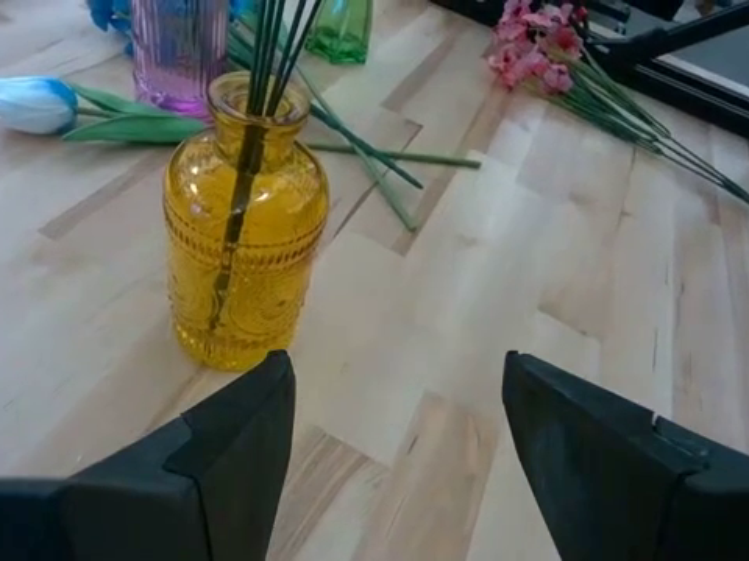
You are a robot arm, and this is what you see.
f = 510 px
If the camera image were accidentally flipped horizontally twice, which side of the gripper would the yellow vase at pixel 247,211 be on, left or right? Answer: left
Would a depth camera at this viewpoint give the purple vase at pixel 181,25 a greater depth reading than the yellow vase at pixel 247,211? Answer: yes
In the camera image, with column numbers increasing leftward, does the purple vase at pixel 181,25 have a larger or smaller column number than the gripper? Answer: larger
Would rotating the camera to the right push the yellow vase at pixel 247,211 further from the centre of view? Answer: yes
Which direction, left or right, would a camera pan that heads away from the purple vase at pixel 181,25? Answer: right
